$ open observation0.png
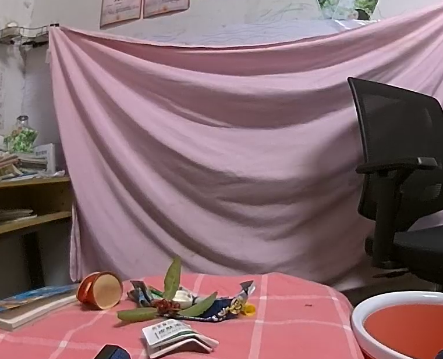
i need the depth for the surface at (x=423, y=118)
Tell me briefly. Depth: 1.09 m.
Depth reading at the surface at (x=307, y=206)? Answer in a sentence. Its depth is about 1.23 m.
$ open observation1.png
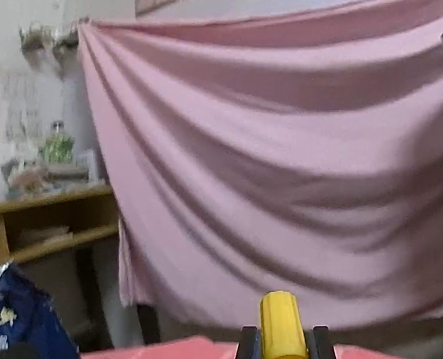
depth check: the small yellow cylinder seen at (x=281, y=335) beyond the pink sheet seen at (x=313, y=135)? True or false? false
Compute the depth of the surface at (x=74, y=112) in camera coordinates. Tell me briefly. Around 1.40 m.
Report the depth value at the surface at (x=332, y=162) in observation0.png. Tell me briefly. Depth: 1.21 m.
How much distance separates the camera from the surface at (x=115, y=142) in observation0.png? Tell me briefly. Approximately 1.31 m.
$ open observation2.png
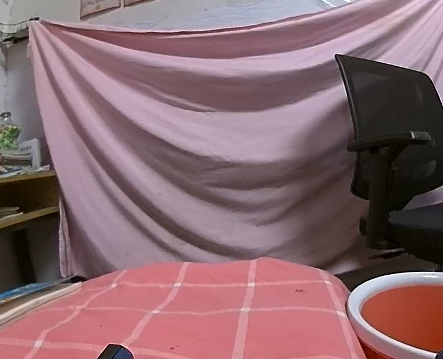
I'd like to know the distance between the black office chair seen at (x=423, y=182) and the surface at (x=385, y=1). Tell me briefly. Estimated: 0.72 m.
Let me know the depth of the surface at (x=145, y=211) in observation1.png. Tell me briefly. Close to 1.13 m.
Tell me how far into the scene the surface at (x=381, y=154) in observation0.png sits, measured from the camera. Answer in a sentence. It's 0.94 m away.
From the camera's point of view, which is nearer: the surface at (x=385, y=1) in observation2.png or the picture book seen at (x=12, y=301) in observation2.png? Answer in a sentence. The closer one is the picture book seen at (x=12, y=301) in observation2.png.
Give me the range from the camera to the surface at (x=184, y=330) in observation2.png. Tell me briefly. Somewhere near 0.33 m.
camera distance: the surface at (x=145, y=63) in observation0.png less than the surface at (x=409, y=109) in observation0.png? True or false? false
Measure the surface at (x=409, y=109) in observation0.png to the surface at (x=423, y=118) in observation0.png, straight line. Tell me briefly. Roughly 0.07 m in a straight line.
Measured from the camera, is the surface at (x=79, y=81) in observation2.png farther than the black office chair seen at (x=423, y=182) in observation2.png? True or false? true
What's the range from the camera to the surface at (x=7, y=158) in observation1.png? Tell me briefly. 1.16 m from the camera.
